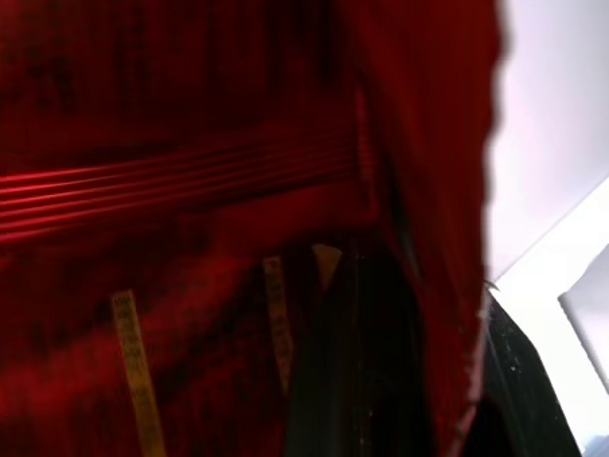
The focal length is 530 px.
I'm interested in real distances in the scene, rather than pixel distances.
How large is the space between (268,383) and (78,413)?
0.106 feet

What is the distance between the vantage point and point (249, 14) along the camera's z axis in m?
0.084

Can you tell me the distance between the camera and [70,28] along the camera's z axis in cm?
7.9

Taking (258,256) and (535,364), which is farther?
(258,256)

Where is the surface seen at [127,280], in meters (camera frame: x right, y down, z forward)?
(-0.030, 0.009, 0.095)

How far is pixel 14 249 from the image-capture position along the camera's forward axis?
92mm

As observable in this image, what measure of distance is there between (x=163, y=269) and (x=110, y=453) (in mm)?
33

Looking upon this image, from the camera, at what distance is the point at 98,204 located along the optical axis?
0.294 ft

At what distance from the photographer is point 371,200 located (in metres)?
0.099

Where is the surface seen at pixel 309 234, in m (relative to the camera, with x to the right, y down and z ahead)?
(0.001, 0.001, 0.099)

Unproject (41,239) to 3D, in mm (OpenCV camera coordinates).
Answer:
(-44, 2, 92)

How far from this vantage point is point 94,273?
0.095 meters

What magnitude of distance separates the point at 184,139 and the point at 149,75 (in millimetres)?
12

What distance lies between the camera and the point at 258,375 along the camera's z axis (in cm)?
9.7

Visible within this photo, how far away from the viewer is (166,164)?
90mm

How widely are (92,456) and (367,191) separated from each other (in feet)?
0.220

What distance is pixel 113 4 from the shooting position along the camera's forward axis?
7.8 centimetres

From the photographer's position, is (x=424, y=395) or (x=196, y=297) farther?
(x=196, y=297)

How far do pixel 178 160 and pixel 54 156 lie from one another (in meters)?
0.019

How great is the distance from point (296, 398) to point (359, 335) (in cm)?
1.2

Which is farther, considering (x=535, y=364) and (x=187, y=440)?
(x=187, y=440)
